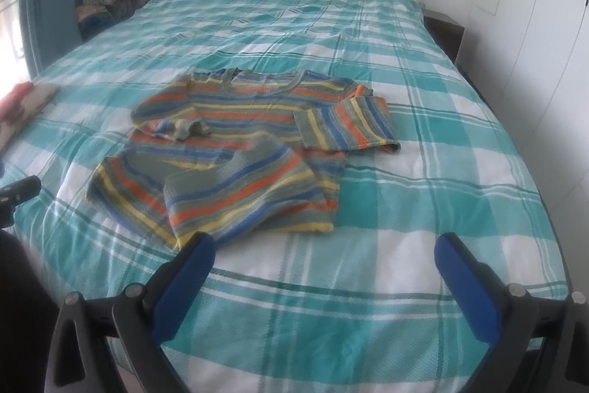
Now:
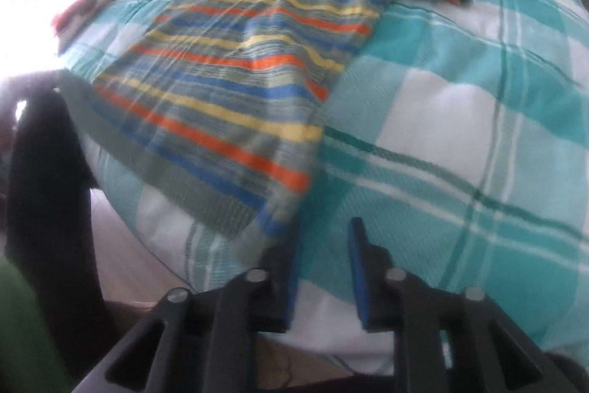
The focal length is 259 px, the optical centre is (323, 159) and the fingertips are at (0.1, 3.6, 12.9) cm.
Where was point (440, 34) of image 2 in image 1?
[387, 192]
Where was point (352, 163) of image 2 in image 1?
[361, 308]
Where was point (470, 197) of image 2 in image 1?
[436, 300]
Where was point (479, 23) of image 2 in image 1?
[408, 165]
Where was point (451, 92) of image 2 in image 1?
[408, 240]
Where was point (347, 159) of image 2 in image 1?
[356, 306]
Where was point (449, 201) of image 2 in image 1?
[426, 308]
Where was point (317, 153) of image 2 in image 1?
[333, 308]
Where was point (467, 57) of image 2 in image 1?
[410, 206]
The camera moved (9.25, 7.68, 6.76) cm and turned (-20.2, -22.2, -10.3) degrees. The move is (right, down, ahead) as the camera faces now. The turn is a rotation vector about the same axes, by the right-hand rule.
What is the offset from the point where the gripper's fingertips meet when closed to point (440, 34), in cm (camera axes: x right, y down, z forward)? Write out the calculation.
In image 1: (387, 192)
Lens distortion: too large to triangulate
Estimated depth ≈ 20.6 cm
Right of the camera ≈ 11.1 cm
Down from the camera ≈ -11.8 cm
Offset = (right, down, depth) − fingertips = (11.1, -11.8, 20.6) − (0.1, 3.6, 12.9) = (11.0, -15.4, 7.7) cm
Would closing now pinch that exact spot? no
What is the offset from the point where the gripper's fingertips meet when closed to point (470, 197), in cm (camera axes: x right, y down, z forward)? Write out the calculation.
In image 1: (436, 300)
Lens distortion: too large to triangulate
Estimated depth ≈ 14.3 cm
Right of the camera ≈ 9.3 cm
Down from the camera ≈ 2.4 cm
Offset = (right, down, depth) − fingertips = (9.3, 2.4, 14.3) − (0.1, 3.6, 12.9) = (9.2, -1.2, 1.4) cm
Would closing now pinch that exact spot? no
